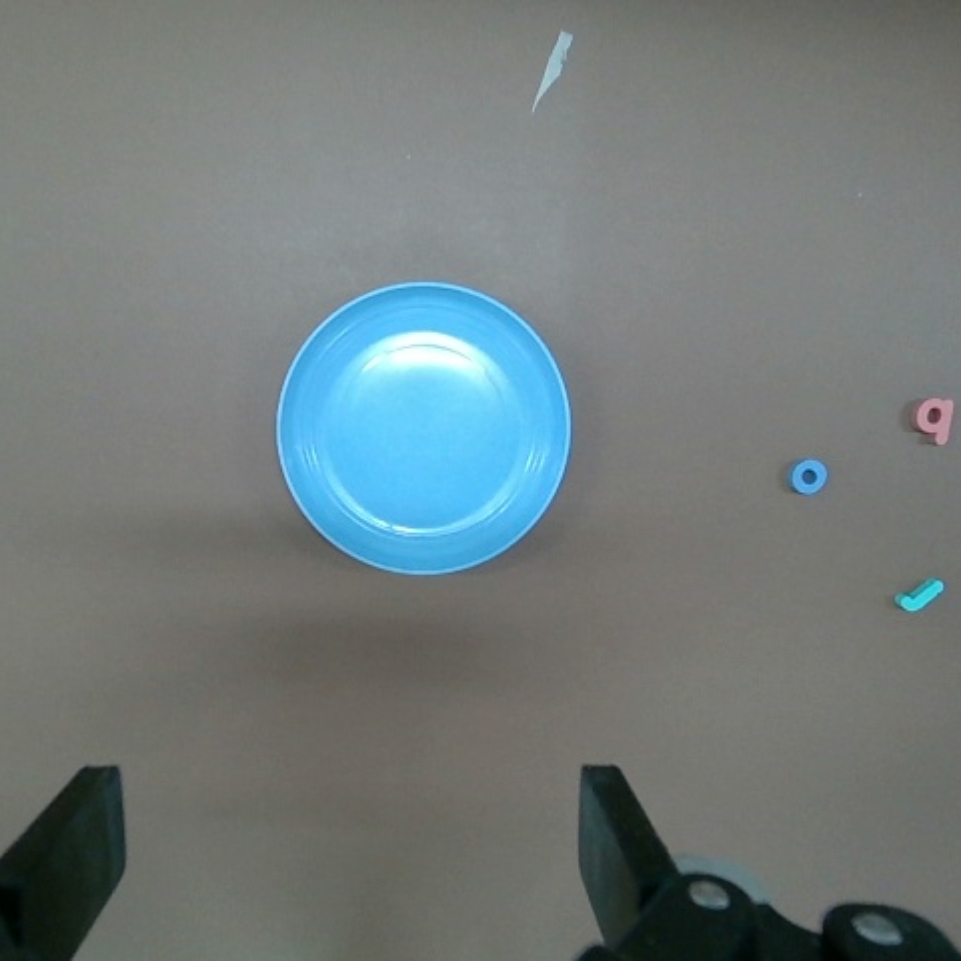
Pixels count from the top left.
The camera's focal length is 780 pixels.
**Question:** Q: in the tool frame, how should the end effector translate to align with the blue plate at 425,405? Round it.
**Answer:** Right by 3 cm, then up by 9 cm

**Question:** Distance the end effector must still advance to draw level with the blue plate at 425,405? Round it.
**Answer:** Around 39 cm

